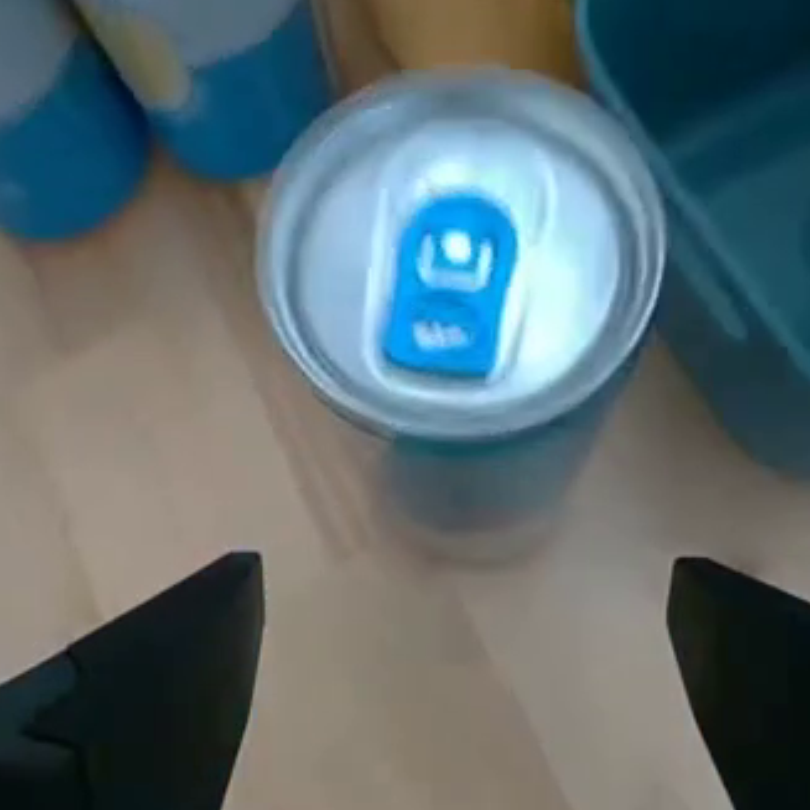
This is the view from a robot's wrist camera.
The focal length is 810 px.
- Suppose a fan blew on the blue can seen at (x=219, y=55) from the side that faces the centre of the picture. Which way would it get pushed, right or left?
- left
- To push the blue can seen at (x=219, y=55) off the nearer of the photo's left and right edges, which side of it do I poke, left or right?
- right
